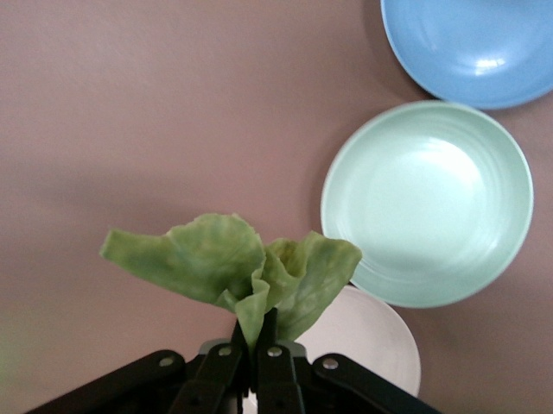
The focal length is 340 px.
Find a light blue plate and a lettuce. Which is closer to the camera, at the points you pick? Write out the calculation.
Light blue plate: pixel (427, 189), depth ~ 32.9 cm
Lettuce: pixel (212, 259), depth ~ 14.0 cm
Depths: 14.0 < 32.9
Closer: lettuce
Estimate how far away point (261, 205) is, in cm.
34.3
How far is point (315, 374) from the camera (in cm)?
10.7
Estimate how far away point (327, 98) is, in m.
0.322
